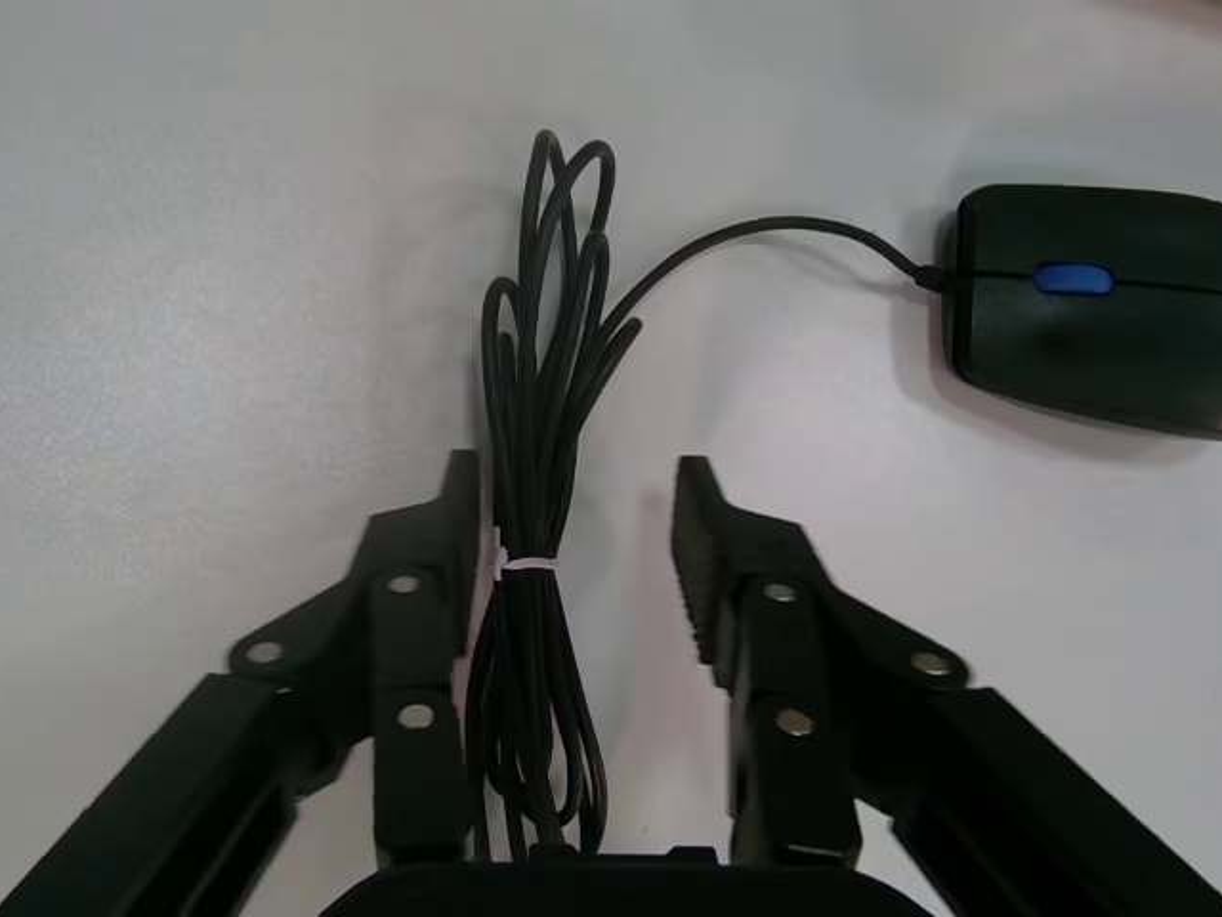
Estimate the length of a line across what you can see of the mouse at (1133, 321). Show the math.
Physical size ≈ 5.9 cm
Endpoints: (1116, 423), (1155, 191)
Size in the image = √((1155 − 1116)² + (423 − 191)²) = 235 px
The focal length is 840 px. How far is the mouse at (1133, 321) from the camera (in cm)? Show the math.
Depth = focal length × physical size / size in the image = 840 × 5.9 / 235 = 21.1 cm
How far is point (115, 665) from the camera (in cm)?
17.9
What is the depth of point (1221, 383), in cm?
20.7
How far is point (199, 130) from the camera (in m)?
0.191
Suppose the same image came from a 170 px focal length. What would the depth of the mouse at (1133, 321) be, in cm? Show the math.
Depth = focal length × physical size / size in the image = 170 × 5.9 / 235 = 4.3 cm
